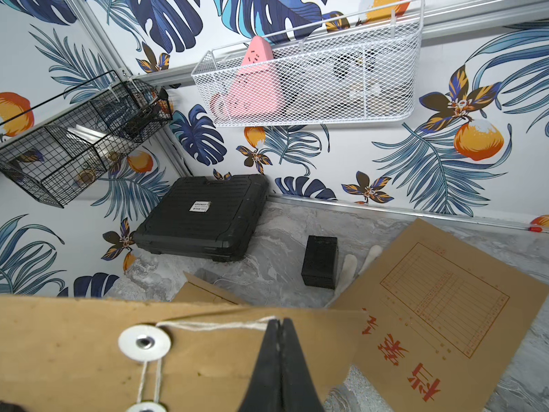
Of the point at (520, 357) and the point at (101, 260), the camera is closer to the point at (520, 357).
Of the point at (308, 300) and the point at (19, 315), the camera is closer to the point at (19, 315).
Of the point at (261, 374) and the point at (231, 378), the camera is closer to the point at (261, 374).
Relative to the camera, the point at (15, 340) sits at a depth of 115 mm.
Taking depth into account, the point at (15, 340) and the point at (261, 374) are 130 mm apart.
